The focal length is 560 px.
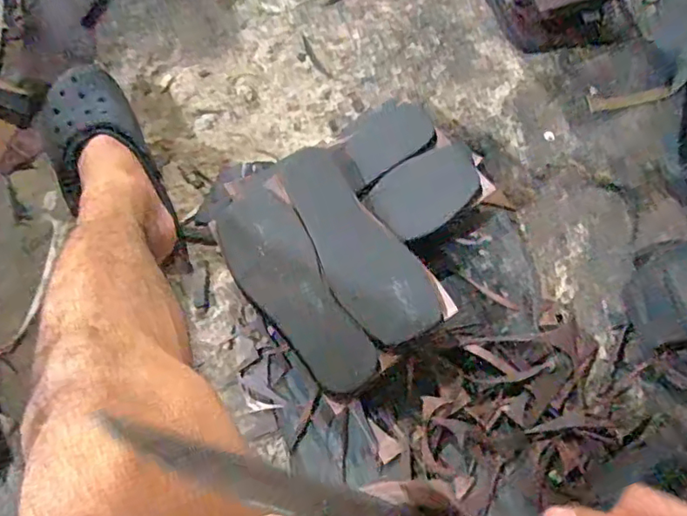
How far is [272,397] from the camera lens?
0.594m

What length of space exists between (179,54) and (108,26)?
101 mm

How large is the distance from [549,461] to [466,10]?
22.01 inches

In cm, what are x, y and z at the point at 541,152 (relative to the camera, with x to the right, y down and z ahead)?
(24.1, -12.9, 67.6)

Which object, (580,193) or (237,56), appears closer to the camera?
(580,193)

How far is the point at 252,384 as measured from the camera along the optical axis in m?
0.601

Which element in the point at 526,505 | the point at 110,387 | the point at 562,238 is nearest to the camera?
the point at 110,387

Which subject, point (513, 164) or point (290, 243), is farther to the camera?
point (513, 164)

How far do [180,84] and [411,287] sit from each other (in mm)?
400

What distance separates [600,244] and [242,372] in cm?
42.7

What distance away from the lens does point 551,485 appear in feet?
1.777

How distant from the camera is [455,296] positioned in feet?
2.007

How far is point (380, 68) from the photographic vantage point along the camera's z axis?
718 mm

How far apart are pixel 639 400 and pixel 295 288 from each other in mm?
376

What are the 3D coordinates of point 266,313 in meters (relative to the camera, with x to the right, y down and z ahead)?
(-0.080, 0.058, 0.592)

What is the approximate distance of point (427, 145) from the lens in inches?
25.20

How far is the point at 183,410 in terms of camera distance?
25.5 centimetres

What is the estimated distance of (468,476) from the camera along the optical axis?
548 millimetres

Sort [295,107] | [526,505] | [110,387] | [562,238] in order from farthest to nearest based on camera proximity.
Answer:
1. [295,107]
2. [562,238]
3. [526,505]
4. [110,387]

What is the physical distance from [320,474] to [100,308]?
0.321 meters

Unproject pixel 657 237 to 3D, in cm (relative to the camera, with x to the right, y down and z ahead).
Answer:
(36.0, -2.3, 63.3)

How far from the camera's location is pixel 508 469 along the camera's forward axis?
55.0 cm

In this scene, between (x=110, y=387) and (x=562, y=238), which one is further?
(x=562, y=238)
